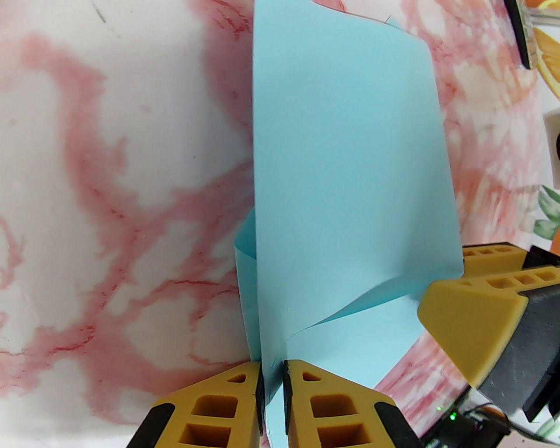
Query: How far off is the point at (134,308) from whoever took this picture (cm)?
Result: It's roughly 6.6 centimetres from the lens.
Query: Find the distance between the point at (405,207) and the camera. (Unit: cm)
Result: About 10.8 centimetres.
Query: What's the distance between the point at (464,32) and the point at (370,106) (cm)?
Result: They're about 12.2 centimetres apart.
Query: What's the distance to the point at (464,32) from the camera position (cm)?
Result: Around 11.8 centimetres.
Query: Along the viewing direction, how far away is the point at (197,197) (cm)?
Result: Looks like 6.9 centimetres.
